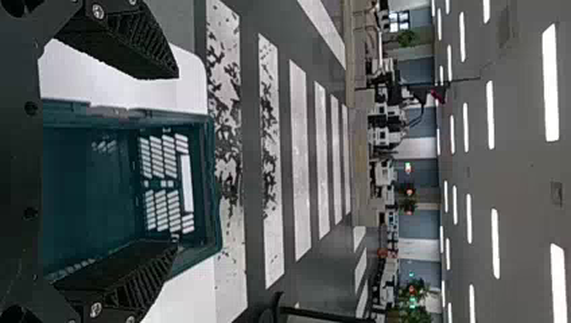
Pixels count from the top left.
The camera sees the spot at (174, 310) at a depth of 1.8 feet.
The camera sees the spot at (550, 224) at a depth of 11.0 feet.
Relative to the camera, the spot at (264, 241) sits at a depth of 8.4 feet.
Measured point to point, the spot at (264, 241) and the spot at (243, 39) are 5.6 feet apart.
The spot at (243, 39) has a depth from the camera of 7.6 feet.
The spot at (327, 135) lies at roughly 15.5 feet from the camera.
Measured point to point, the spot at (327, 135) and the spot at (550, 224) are 9.8 feet apart.
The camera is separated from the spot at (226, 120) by 6.8 feet.
